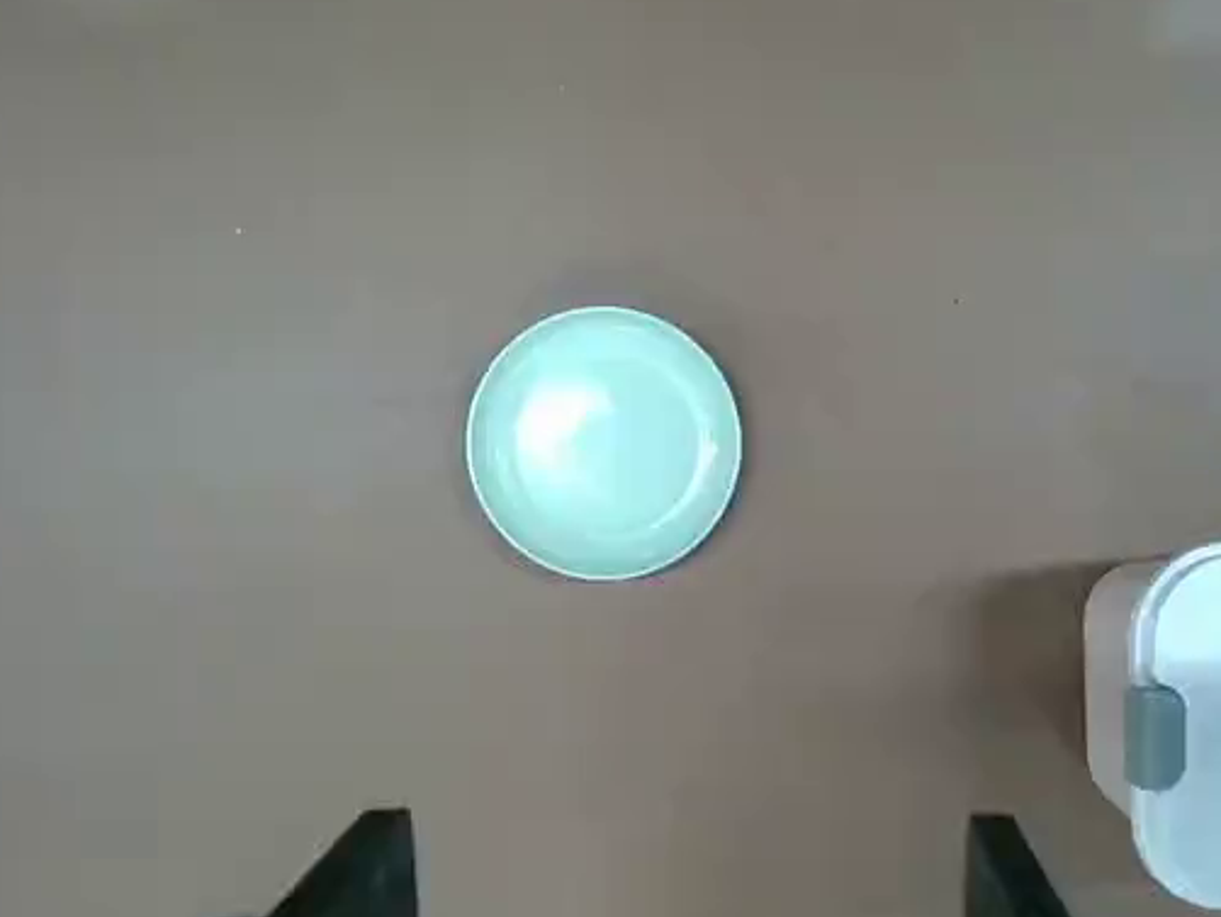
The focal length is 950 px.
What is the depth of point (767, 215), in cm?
71.9
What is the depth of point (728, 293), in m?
0.720
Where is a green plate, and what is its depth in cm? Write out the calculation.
Position in the image: (604, 424)
Edge pixels: (507, 346), (701, 540)
Size in pixels = sqrt((701 - 507)^2 + (540 - 346)^2) = 274 px
Physical size ≈ 20.1 cm
Depth = focal length * physical size / size in pixels = 950 * 20.1 / 274 = 69.7 cm
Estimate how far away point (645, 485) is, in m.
0.714
